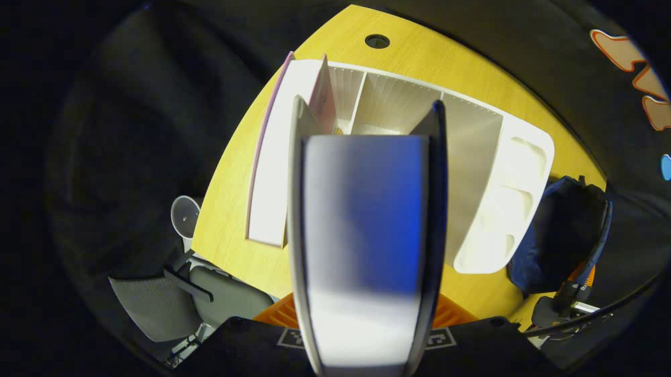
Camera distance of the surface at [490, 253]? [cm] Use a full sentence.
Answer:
Seen from the camera, the surface at [490, 253] lies at a depth of 22.5cm.
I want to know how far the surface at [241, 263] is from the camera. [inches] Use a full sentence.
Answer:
The surface at [241, 263] lies at roughly 15.6in from the camera.
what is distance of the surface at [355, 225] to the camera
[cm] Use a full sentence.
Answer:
The surface at [355, 225] is at a depth of 6.2cm.
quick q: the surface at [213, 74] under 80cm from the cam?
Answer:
yes
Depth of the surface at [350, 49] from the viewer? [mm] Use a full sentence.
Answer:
The surface at [350, 49] is at a depth of 348mm.
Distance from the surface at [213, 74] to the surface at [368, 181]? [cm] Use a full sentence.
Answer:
The real-world distance between the surface at [368, 181] and the surface at [213, 74] is approximately 67.6cm.
